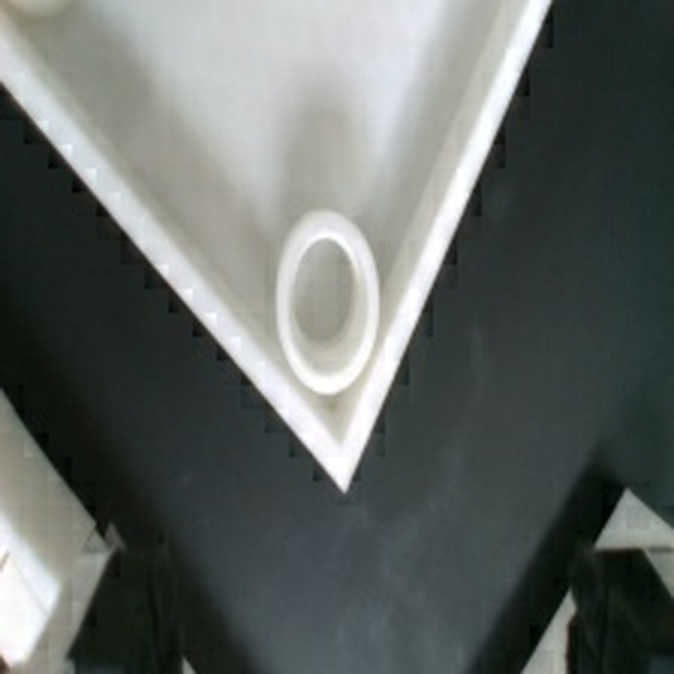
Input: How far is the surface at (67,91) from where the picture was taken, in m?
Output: 0.154 m
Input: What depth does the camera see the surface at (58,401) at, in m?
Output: 0.166 m
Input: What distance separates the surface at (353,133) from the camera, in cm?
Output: 16.9 cm
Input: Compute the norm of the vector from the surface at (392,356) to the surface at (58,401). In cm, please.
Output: 11.6 cm
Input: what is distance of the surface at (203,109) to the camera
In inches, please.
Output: 6.4 in
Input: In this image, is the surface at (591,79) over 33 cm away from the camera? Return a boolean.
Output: false
